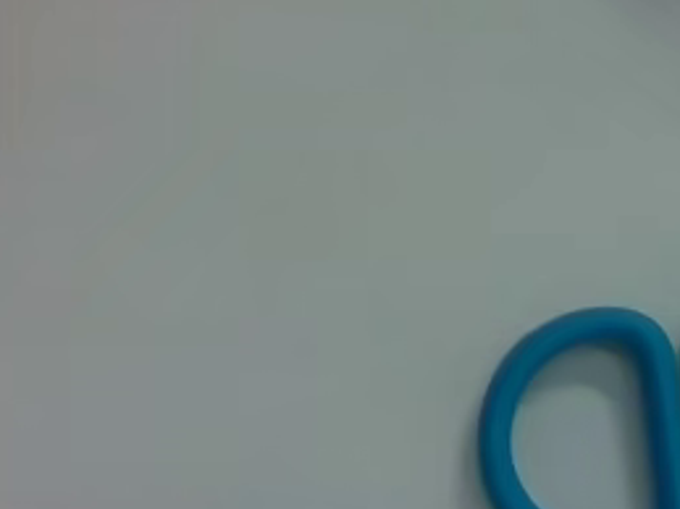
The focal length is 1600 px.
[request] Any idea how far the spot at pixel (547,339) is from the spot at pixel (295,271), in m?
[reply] roughly 0.035m
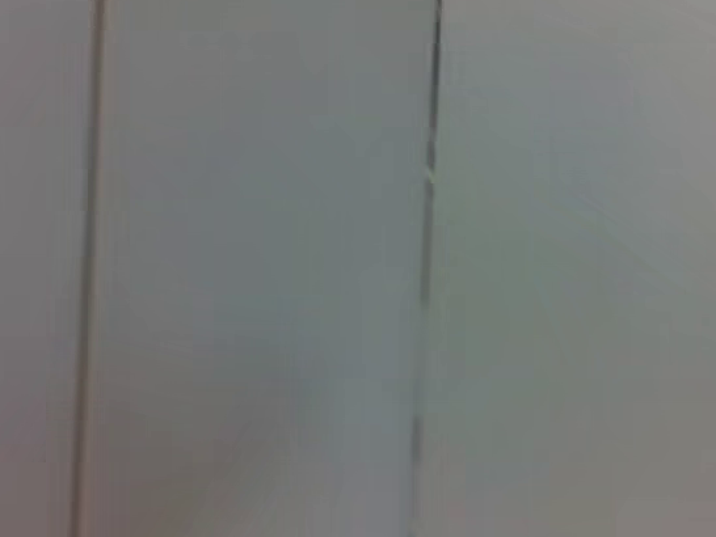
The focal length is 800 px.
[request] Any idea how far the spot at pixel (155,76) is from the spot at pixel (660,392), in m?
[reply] roughly 0.470m
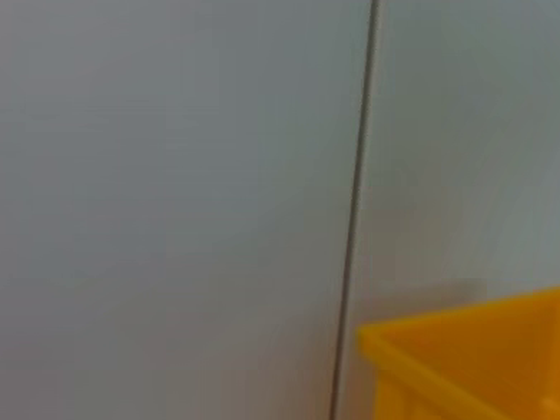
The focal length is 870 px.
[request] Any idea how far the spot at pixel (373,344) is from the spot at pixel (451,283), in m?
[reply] roughly 0.114m
